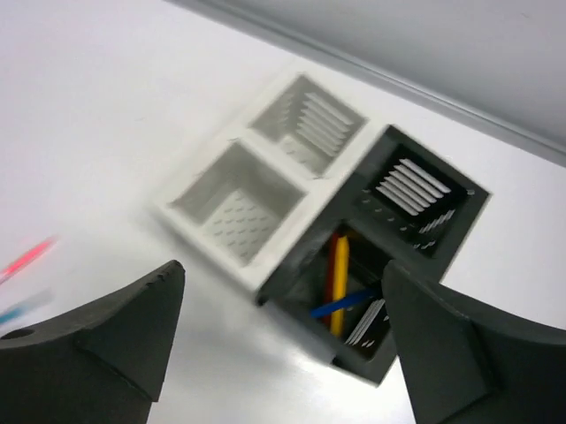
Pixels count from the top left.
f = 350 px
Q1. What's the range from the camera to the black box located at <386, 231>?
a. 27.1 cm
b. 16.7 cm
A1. a.

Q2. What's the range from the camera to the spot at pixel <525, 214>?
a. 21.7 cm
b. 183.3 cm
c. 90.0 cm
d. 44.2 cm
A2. d.

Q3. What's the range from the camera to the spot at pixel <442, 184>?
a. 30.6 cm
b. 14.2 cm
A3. a.

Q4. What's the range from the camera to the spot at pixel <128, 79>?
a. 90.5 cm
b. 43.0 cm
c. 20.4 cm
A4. b.

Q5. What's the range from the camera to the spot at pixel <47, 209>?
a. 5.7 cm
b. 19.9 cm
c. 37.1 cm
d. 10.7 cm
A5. c.

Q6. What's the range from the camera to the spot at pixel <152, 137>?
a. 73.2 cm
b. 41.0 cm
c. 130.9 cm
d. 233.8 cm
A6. b.

